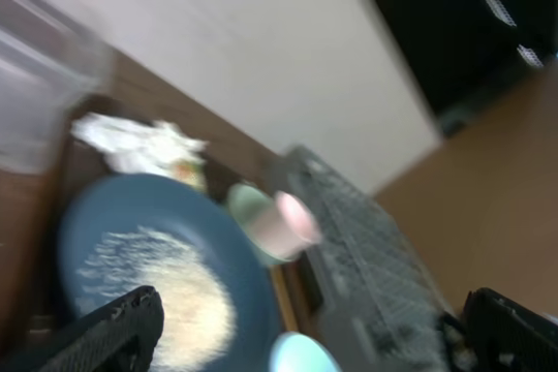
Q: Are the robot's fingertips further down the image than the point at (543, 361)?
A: no
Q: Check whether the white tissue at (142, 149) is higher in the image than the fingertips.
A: yes
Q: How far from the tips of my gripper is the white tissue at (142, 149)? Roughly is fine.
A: approx. 36 cm
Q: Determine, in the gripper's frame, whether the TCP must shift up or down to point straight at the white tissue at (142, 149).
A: down
